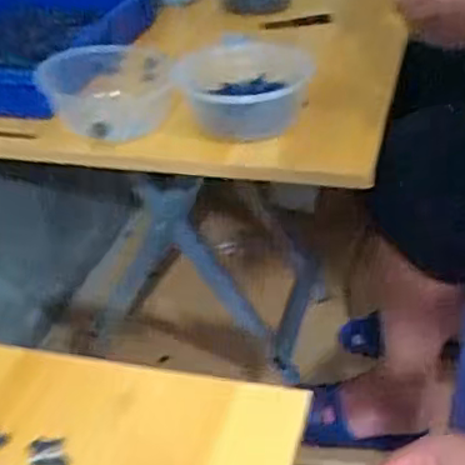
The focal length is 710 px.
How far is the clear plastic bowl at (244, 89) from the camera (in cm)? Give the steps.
Edges: (174, 74), (313, 74)
Physical size ≈ 13.7 cm
Size in pixels = 313 − 174 = 139 px
Distance from the camera = focal length × physical size ÷ size in pixels = 710 × 13.7 ÷ 139 = 70.0 cm
